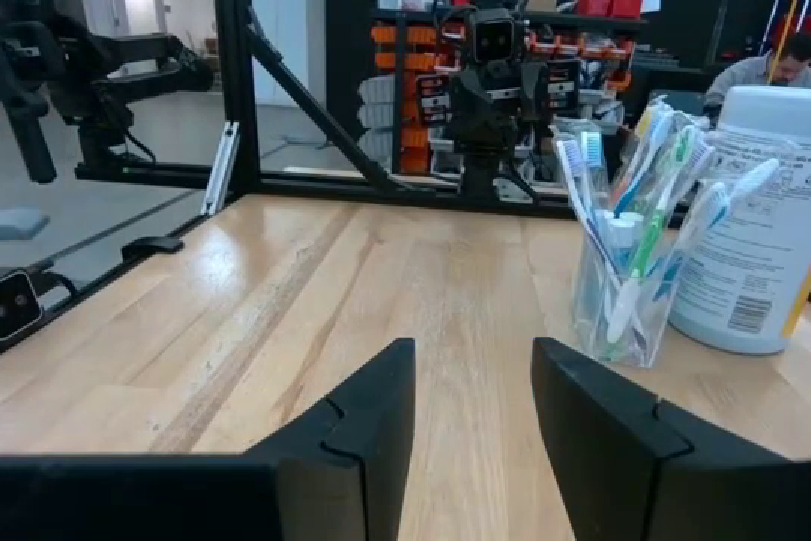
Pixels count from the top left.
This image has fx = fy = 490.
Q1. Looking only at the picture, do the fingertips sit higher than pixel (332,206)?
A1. No.

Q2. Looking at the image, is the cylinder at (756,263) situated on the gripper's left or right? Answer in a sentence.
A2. With respect to the fingers, the cylinder at (756,263) is located on the right.

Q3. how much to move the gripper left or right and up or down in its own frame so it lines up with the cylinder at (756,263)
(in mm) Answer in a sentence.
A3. To line the gripper up with the cylinder at (756,263) in its own frame, it should move 252 millimeters to the right and 72 millimeters down.

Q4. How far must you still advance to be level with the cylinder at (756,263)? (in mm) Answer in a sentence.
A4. The forward distance from the fingertips along the gripper's axis to the cylinder at (756,263) is 267 millimeters.

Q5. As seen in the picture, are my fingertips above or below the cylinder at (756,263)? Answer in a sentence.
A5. In the picture, the fingertips are below the cylinder at (756,263).

